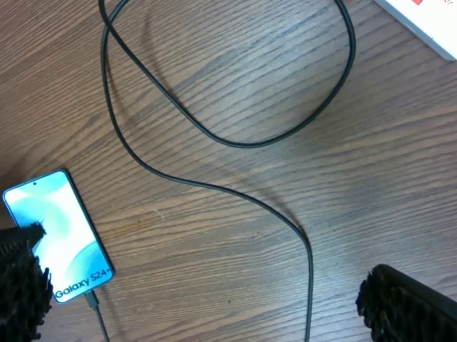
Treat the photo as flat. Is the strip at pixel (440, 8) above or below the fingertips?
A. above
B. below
A.
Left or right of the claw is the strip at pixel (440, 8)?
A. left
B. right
B.
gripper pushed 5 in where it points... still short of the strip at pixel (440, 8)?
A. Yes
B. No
A.
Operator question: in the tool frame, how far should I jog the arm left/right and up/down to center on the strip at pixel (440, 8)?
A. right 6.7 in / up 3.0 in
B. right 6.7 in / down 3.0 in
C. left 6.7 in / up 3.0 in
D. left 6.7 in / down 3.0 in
A.
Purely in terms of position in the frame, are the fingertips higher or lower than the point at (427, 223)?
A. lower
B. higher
A.
